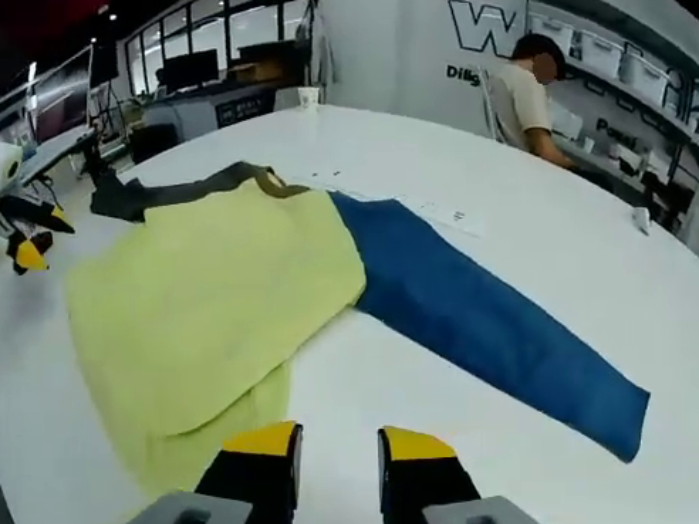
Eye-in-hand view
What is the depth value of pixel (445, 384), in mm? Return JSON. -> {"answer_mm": 201}
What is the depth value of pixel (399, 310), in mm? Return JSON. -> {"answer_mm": 246}
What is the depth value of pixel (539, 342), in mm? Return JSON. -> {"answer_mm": 225}
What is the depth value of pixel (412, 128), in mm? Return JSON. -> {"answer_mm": 785}
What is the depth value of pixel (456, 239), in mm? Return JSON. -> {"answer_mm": 348}
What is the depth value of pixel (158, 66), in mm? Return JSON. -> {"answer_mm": 3637}
